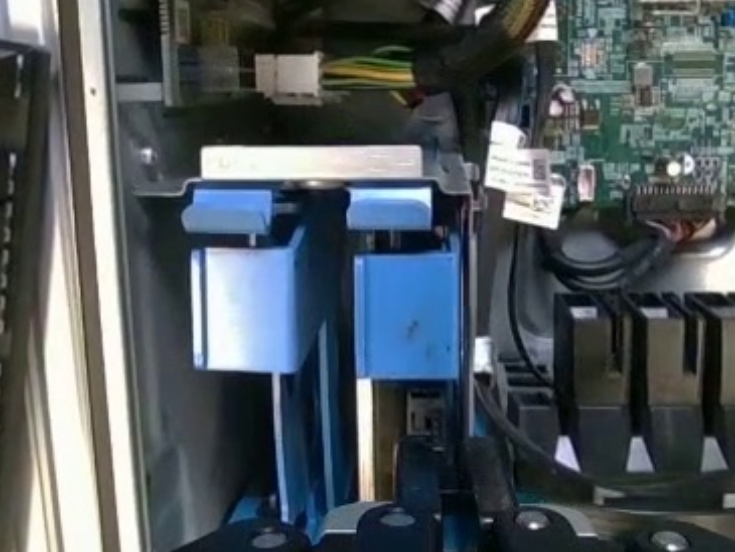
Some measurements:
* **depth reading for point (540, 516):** 111 mm.
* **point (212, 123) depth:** 192 mm.
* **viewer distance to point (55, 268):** 342 mm.
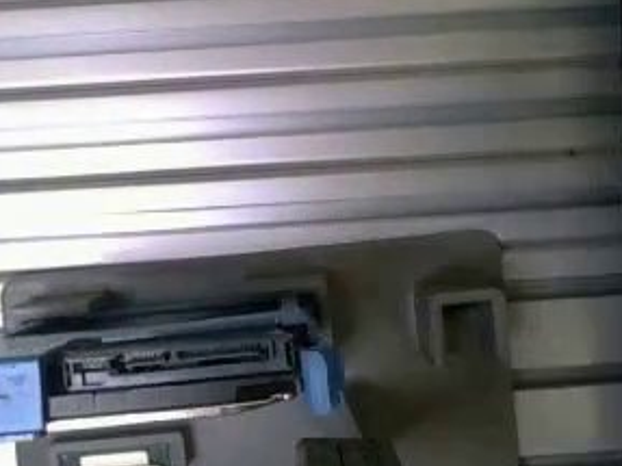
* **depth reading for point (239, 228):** 372 mm.
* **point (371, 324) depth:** 371 mm.
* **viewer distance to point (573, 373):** 385 mm.
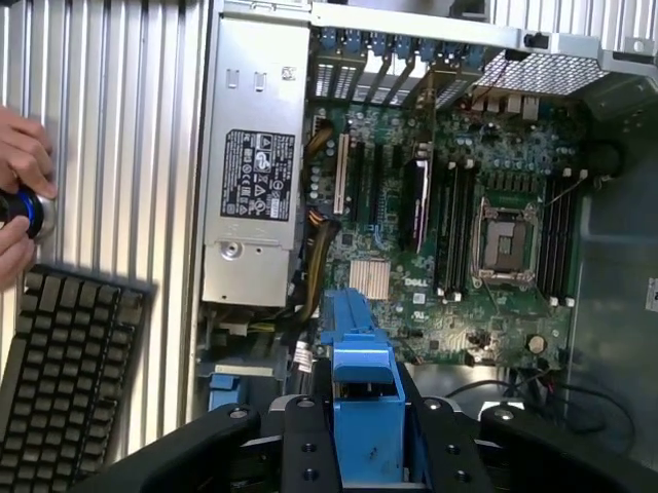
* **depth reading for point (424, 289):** 465 mm.
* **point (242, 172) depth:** 298 mm.
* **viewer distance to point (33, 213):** 423 mm.
